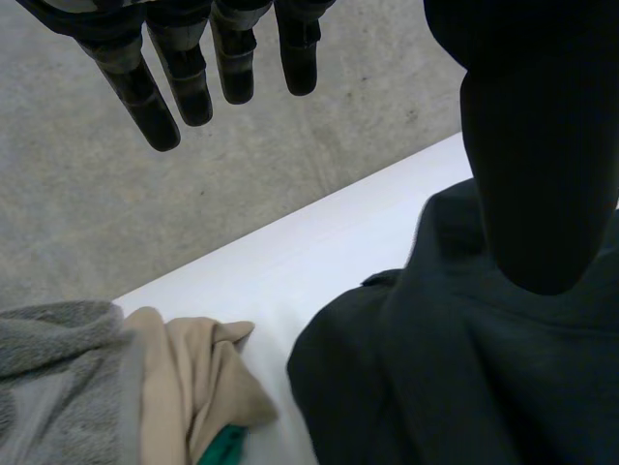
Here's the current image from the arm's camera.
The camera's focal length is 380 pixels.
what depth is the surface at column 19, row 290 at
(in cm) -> 58.9 cm from the camera.
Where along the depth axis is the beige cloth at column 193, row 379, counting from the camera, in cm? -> Roughly 29.5 cm from the viewpoint.
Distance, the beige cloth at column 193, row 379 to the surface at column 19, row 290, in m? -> The distance is about 0.468 m.
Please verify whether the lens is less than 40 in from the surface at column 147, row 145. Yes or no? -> Yes
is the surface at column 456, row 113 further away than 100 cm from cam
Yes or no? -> No
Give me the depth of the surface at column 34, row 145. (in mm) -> About 541 mm.
